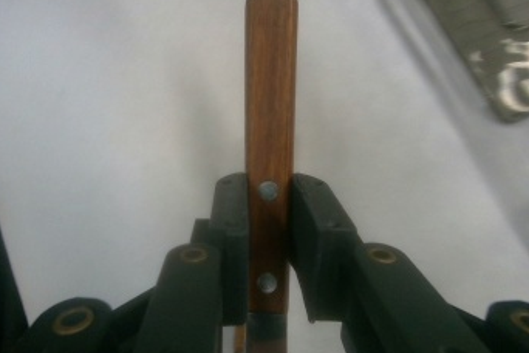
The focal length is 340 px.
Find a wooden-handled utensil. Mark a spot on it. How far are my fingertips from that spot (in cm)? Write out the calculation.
Where the fingertips would meet: pixel (265, 197), depth ≈ 11.2 cm
Wooden-handled utensil: pixel (269, 109), depth ≈ 8.5 cm
Ahead = object depth − fingertip depth = 8.5 − 11.2 = -2.7 cm
Right of the fingertips ≈ -0.1 cm
Down from the fingertips ≈ -2.4 cm
Distance = √(ahead² + right² + down²) = √((-2.7)² + (-0.1)² + (-2.4)²) = 3.6 cm
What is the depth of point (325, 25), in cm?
18.4
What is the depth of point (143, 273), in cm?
14.5
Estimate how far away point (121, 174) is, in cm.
15.6
